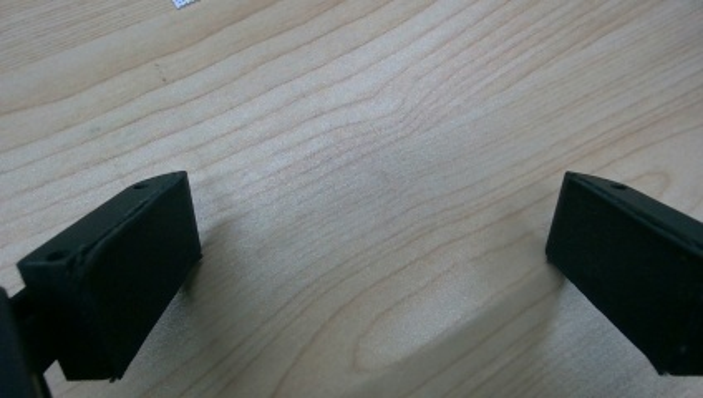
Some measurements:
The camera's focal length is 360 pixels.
- the spot at (625,261) observed depth (inches): 3
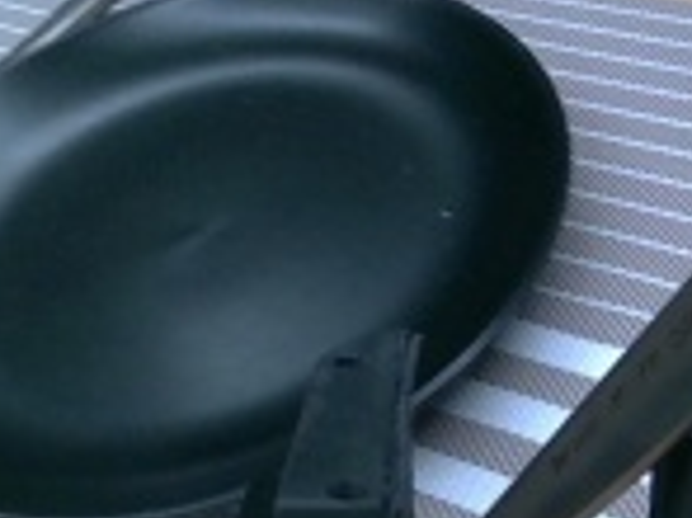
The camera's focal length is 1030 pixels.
- the spot at (204,214) observed depth (inches): 12
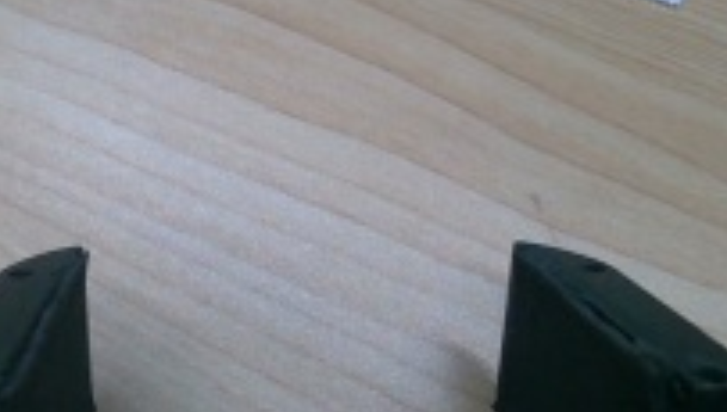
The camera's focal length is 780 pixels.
- the spot at (503,37) observed depth (inches): 6
